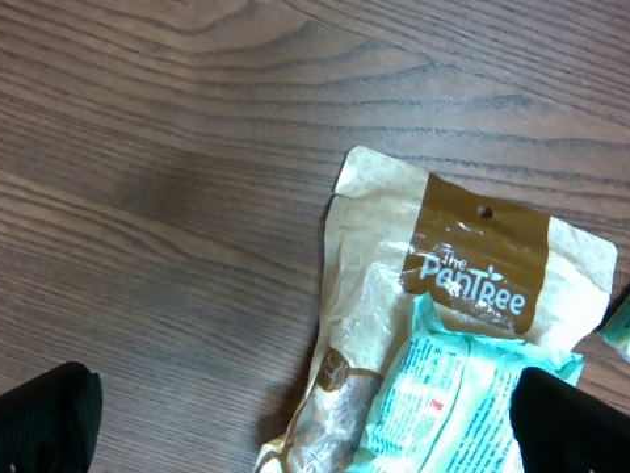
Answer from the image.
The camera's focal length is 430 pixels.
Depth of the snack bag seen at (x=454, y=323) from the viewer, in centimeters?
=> Roughly 20.9 centimeters from the viewpoint.
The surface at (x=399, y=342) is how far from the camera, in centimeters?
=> Around 20.7 centimeters.
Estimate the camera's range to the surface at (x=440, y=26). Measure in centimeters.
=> I'd estimate 21.4 centimeters.
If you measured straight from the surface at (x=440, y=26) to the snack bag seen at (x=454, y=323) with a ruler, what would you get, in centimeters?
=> About 14.7 centimeters.
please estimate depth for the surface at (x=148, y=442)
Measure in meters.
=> Estimated at 0.257 meters.
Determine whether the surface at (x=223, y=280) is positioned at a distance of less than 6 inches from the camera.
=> No.
